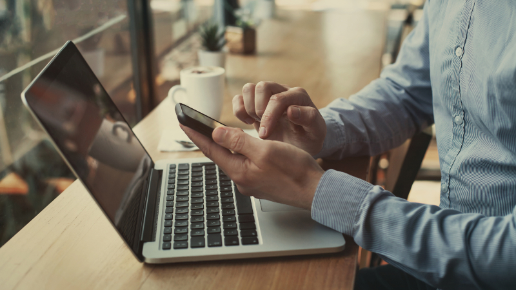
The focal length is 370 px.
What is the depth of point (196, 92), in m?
0.938
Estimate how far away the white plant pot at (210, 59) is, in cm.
131.8
